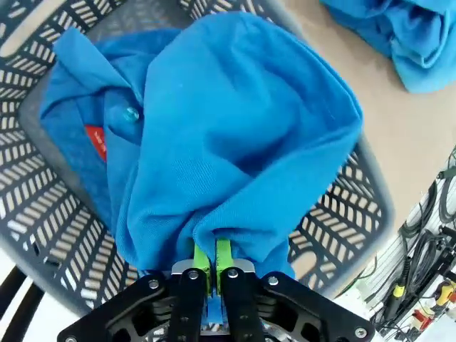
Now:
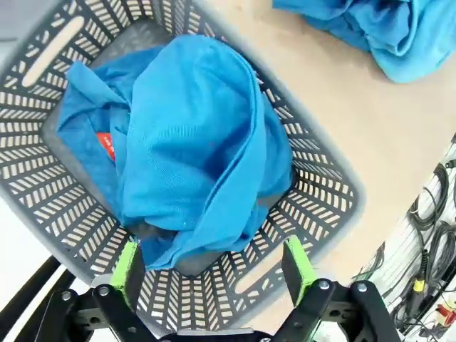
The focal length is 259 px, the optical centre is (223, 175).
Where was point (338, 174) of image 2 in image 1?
[369, 190]
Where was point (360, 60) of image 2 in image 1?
[380, 65]
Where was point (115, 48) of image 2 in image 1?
[116, 19]
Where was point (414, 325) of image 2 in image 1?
[390, 328]
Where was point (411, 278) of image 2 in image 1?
[392, 283]
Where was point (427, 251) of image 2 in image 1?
[410, 258]
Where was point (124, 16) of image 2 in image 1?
out of view
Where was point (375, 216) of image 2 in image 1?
hidden
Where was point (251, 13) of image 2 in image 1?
out of view
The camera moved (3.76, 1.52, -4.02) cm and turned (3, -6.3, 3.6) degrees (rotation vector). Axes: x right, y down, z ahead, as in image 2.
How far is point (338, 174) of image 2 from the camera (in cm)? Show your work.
Match in image 1: (369, 190)
Lens distortion: too large to triangulate
Depth: about 20.3 cm
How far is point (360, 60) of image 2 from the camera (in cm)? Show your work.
Match in image 1: (380, 65)
Lens distortion: too large to triangulate
Depth: about 30.0 cm
